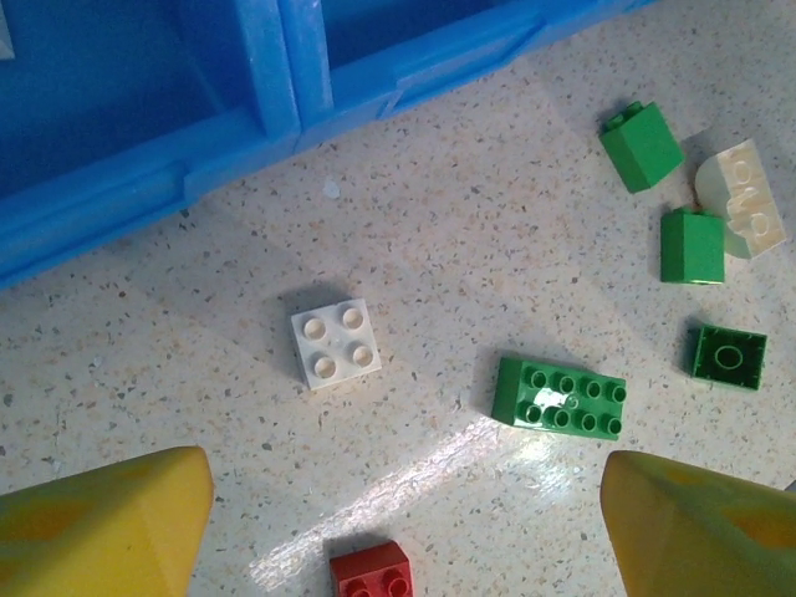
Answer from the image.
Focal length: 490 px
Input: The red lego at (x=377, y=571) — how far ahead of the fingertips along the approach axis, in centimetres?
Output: Approximately 6.0 centimetres.
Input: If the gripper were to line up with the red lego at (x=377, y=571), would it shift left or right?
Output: Left.
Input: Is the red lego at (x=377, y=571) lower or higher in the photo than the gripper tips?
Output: Lower.
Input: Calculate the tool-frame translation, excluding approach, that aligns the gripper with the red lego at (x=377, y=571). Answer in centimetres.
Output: Left by 1.1 centimetres; down by 12.2 centimetres.
